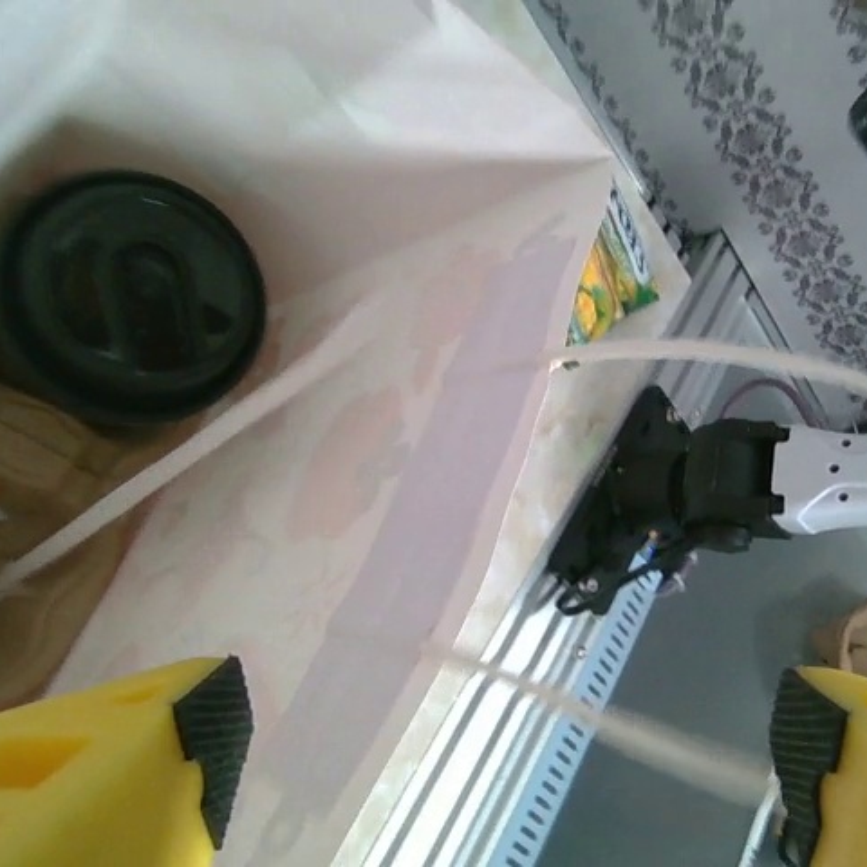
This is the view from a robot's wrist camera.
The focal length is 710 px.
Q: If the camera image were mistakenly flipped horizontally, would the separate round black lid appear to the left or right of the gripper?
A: Right.
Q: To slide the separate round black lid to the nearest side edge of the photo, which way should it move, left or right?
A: Left.
